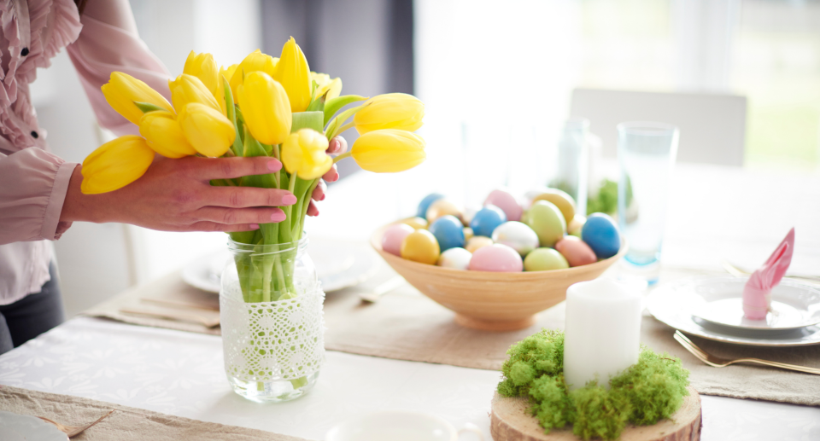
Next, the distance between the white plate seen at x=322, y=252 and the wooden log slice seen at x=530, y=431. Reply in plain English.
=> As the crow flies, the white plate seen at x=322, y=252 to the wooden log slice seen at x=530, y=431 is 59.3 centimetres.
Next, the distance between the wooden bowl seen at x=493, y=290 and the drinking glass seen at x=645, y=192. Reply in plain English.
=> As the crow flies, the wooden bowl seen at x=493, y=290 to the drinking glass seen at x=645, y=192 is 31.9 centimetres.
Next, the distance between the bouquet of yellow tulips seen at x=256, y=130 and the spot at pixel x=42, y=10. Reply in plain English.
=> As the crow flies, the bouquet of yellow tulips seen at x=256, y=130 to the spot at pixel x=42, y=10 is 48.6 centimetres.
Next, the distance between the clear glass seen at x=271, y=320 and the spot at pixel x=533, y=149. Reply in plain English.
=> As the crow flies, the clear glass seen at x=271, y=320 to the spot at pixel x=533, y=149 is 60.1 centimetres.
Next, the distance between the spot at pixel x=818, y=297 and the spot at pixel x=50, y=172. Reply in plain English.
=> As the crow flies, the spot at pixel x=818, y=297 to the spot at pixel x=50, y=172 is 87.5 centimetres.
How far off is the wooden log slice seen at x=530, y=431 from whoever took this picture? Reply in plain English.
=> The camera sees the wooden log slice seen at x=530, y=431 at a depth of 81.6 centimetres.
